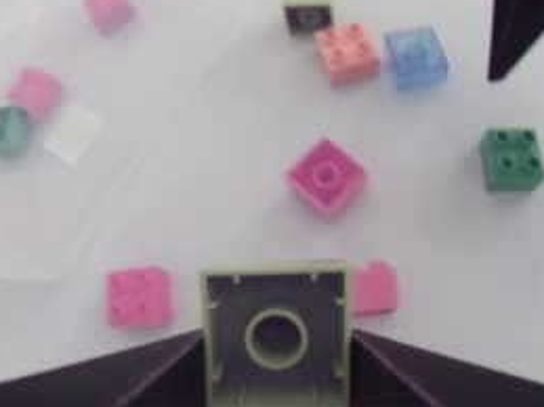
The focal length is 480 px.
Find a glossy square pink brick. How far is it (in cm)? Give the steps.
Position in the image: (326, 177)
Edges: (306, 199), (350, 155)
Span in the image = √((350 - 306)² + (199 - 155)²) = 62 px
Physical span ≈ 3.3 cm
Distance = focal length × physical span / span in the image = 480 × 3.3 / 62 = 25.5 cm
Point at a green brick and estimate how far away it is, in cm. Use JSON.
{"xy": [509, 147], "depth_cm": 23.7}
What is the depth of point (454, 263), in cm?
24.3
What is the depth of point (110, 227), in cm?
28.2
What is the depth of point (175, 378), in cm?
7.8
